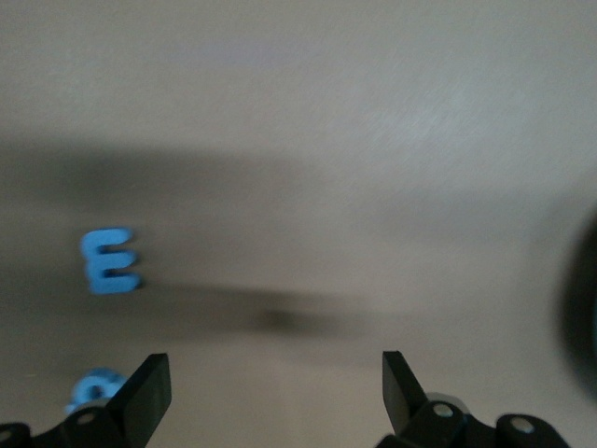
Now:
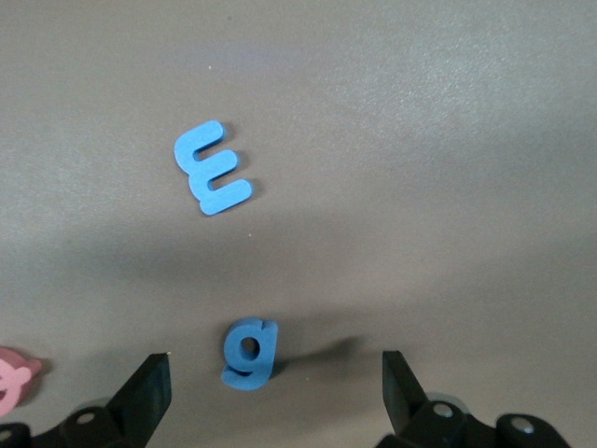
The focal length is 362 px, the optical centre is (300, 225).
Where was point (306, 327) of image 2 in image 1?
hidden
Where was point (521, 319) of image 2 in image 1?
[304, 429]
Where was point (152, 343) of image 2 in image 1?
[20, 366]
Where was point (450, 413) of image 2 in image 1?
on the gripper
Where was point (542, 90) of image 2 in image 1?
[368, 285]
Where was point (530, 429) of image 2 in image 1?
on the gripper
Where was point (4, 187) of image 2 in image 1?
out of view
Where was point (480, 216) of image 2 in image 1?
[298, 353]
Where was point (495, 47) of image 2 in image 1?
[346, 246]
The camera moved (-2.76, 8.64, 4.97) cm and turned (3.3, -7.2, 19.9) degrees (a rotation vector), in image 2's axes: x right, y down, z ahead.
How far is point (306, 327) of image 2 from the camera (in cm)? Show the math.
In image 1: hidden, so can't triangulate
Estimated depth: about 17.2 cm
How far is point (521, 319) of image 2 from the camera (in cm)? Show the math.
In image 1: (304, 429)
Lens distortion: small
With the camera's turn undone = (304, 429) rotated by (-3.3, 7.2, -19.9) degrees = (427, 439)
Disparity in y = 439 - 319 = 120 px
Pixels from centre = 439 - 225 = 214 px
Depth = (focal length * move down - pixels from centre * move ahead) / disparity = (362 * 8.64 - 214 * 4.97) / 120 = (3127.68 - 1063.58) / 120 = 2064.1 / 120 = 17.2 cm
